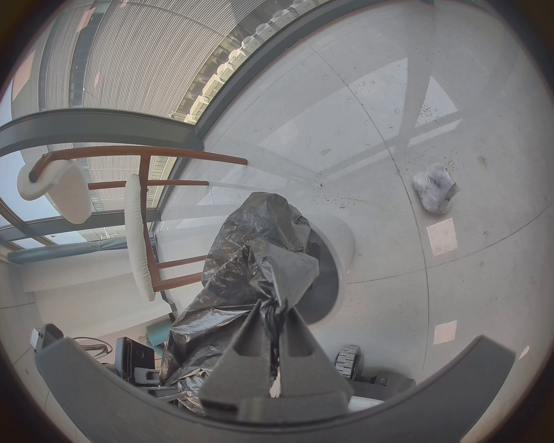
Looking through the camera, the spot at 276,122 is about four hundred ninety-two millimetres away.
As the crow flies, the spot at 231,91 to the spot at 254,94 is one hundred forty-two millimetres.
Between the spot at 154,193 and the spot at 329,244, the one closer to the camera is the spot at 329,244.
Seen from the camera, the spot at 355,313 lies at a depth of three hundred ninety-four millimetres.
The depth of the spot at 379,208 is three hundred thirty-eight millimetres.
The spot at 276,122 lies at a distance from the spot at 154,193 of about one thousand six hundred five millimetres.
Between the spot at 379,208 and the spot at 329,244, the distance is two hundred fifty-five millimetres.
In camera coordinates, the spot at 254,94 has a depth of five hundred thirty-six millimetres.
